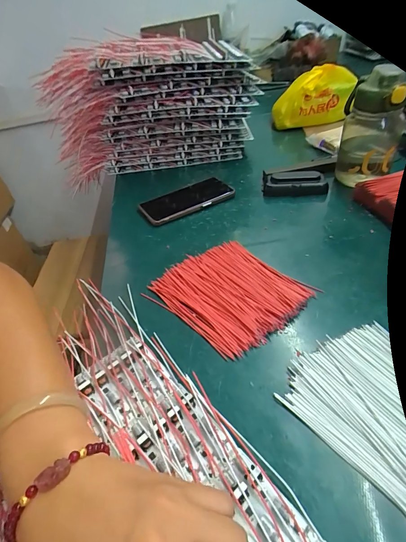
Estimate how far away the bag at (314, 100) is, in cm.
72.2
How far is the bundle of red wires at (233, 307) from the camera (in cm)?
37.0
